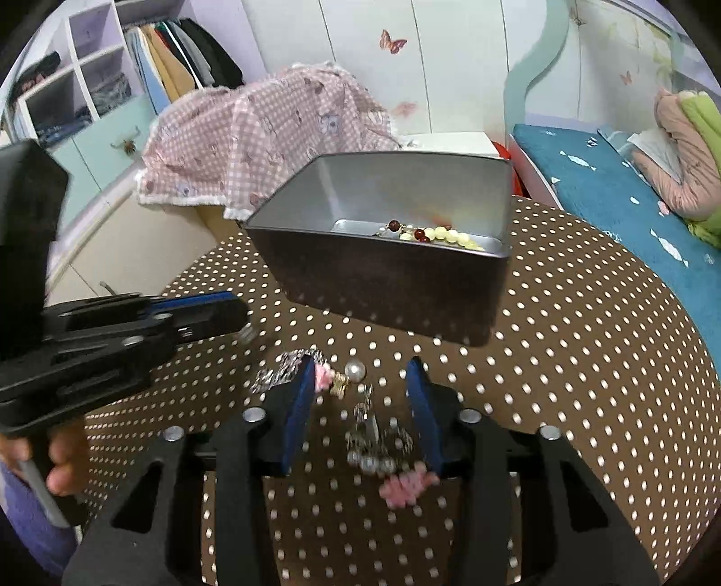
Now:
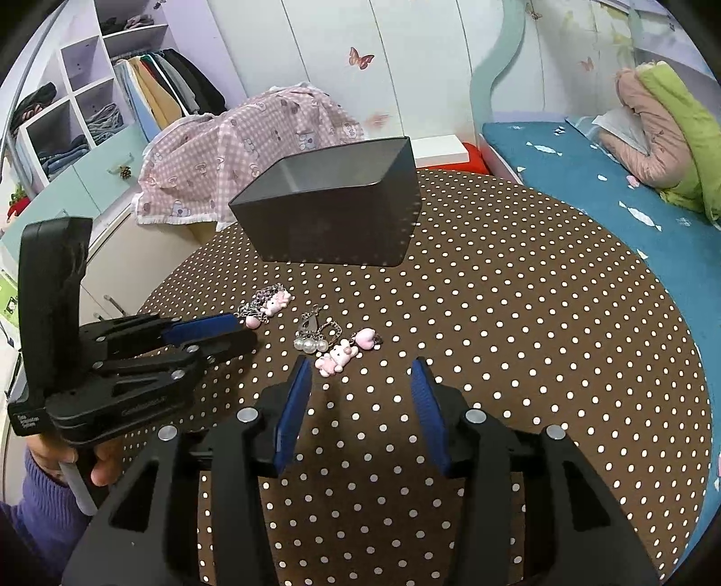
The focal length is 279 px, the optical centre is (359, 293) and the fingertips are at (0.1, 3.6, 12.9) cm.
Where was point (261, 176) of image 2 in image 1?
[290, 182]
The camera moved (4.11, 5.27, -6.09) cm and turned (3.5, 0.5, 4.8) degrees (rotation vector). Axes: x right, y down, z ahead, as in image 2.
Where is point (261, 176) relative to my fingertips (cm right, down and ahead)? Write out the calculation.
Match in image 1: (290, 182)
Lens distortion: too large to triangulate
Estimated depth ≈ 24.3 cm
Right of the camera ≈ -9.7 cm
Down from the camera ≈ -11.4 cm
From the fingertips = (right, down, depth) − fingertips = (-9.7, -11.4, 24.3) − (0.1, 3.6, 12.9) = (-9.8, -15.0, 11.4) cm
Between the fingers? no
